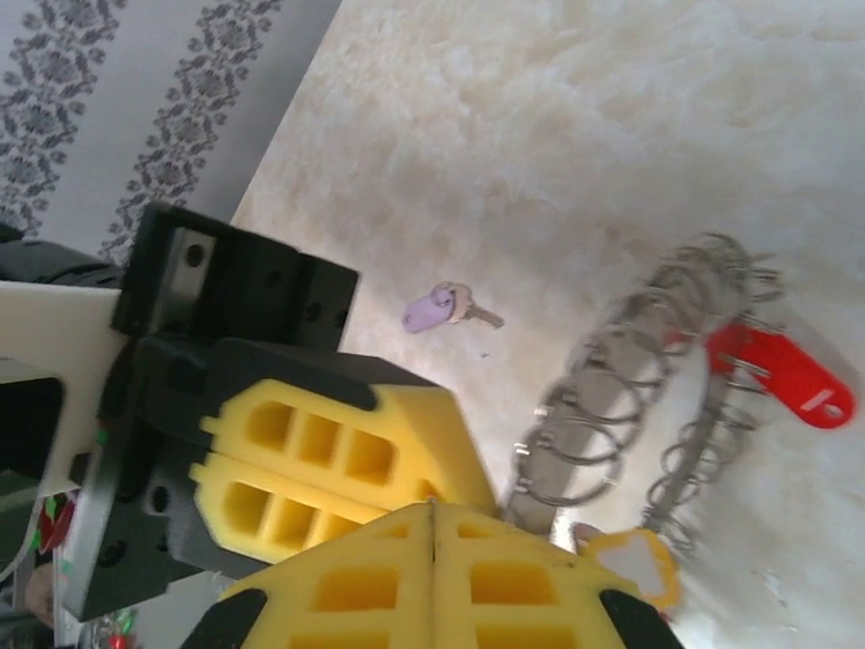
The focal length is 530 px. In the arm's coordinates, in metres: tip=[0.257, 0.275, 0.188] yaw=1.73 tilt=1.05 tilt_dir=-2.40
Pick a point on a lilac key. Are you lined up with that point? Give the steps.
Lilac key: pixel (433, 308)
Spot straight below the gripper: (738, 527)
Error right in the image ≈ -0.163 m
Error up in the image ≈ 0.142 m
Image right, in the arm's axes = (cos(yaw), sin(yaw)) = (cos(1.73), sin(1.73)) = (-0.159, 0.987)
Image up, in the arm's axes = (-sin(yaw), cos(yaw)) = (-0.987, -0.159)
Move = error right × image right + error up × image up = -0.163 × (-0.159, 0.987) + 0.142 × (-0.987, -0.159) = (-0.114, -0.183) m
Goal = tip + move = (0.257, 0.275) + (-0.114, -0.183) = (0.143, 0.092) m
Length of the move = √((-0.114)² + (-0.183)²) = 0.216 m
Lined up (within 0.02 m)? 0.216 ≥ 0.02, so no
